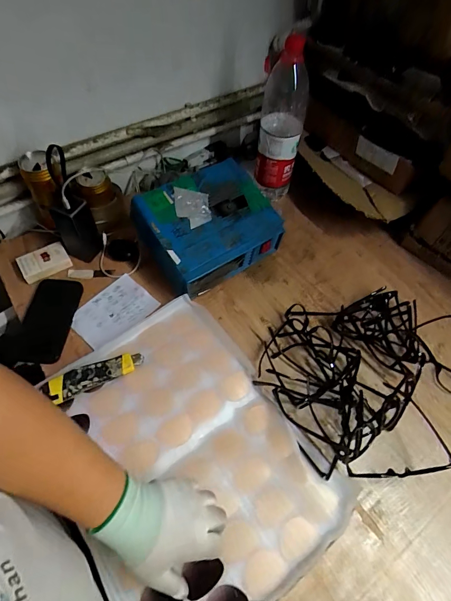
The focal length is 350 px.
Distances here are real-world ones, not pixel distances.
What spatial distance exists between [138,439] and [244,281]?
1.172ft

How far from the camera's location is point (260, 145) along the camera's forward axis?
29.86 inches

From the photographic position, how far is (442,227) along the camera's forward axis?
71.8 cm

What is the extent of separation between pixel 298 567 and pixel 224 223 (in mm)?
531

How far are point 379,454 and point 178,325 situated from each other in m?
0.378

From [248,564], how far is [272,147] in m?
0.713

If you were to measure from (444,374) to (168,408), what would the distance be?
48.3 cm

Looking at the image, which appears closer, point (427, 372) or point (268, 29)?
point (427, 372)

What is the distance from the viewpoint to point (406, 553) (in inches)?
18.71

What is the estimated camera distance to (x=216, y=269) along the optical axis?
0.637m

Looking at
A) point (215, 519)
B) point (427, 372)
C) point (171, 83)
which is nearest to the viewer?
point (215, 519)

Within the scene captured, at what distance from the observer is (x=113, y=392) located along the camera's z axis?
542mm

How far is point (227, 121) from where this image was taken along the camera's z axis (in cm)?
86.5

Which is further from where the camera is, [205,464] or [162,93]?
[162,93]

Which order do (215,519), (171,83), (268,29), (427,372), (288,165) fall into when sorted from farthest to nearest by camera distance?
(171,83), (268,29), (288,165), (427,372), (215,519)

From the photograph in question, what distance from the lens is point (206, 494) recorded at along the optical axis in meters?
0.434

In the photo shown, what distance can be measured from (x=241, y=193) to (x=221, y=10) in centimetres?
55.2

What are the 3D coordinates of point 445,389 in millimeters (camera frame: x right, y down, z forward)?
(382, 154, 606)

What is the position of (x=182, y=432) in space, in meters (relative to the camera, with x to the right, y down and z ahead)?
(-0.063, 0.197, 0.522)

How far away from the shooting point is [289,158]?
2.440 ft

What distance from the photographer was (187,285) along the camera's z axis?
2.029ft

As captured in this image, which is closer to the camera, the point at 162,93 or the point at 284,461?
the point at 284,461

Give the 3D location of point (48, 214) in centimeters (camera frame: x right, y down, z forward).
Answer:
(-34.6, -16.8, 68.3)
